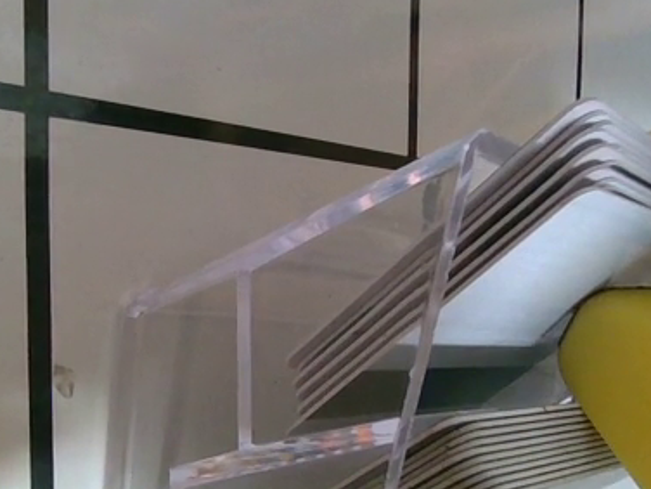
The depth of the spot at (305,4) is 150 millimeters.
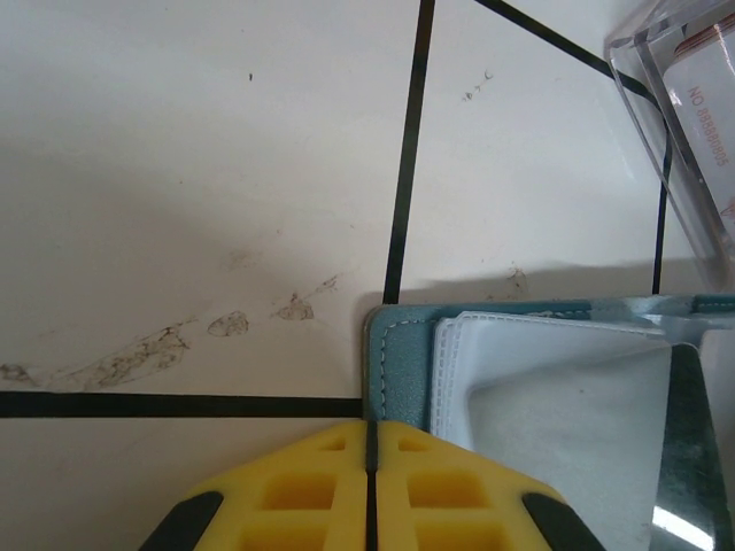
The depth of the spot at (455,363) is 98 millimeters.
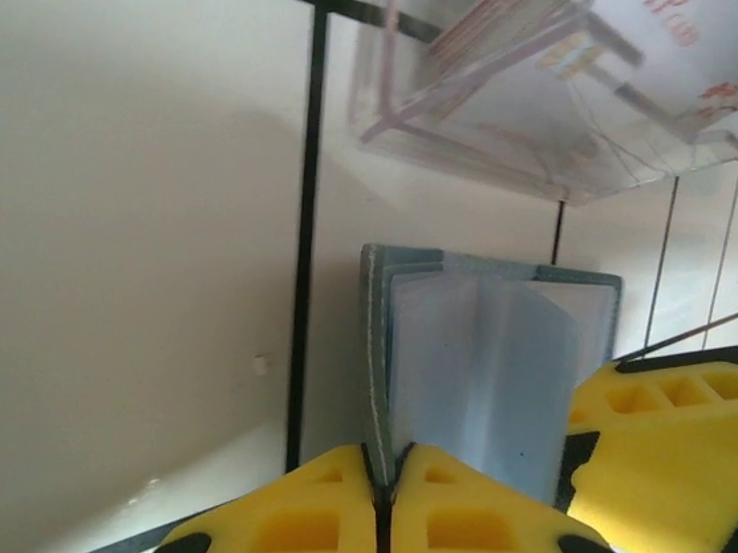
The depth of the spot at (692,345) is 301 millimeters.
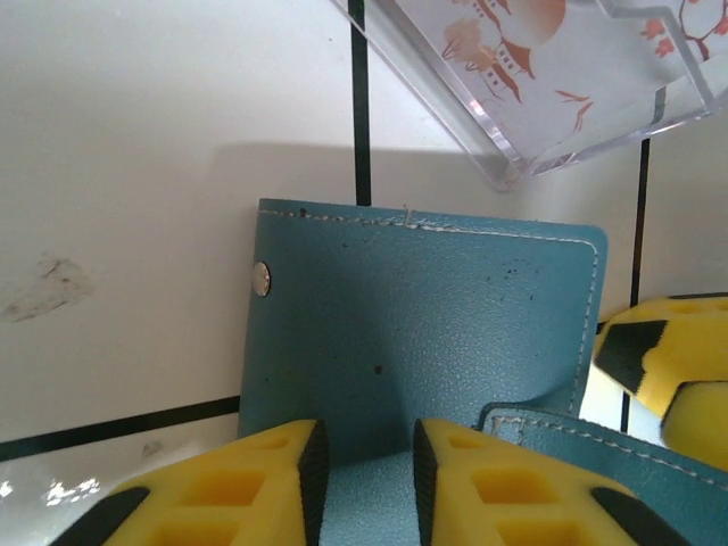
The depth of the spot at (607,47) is 88 millimeters.
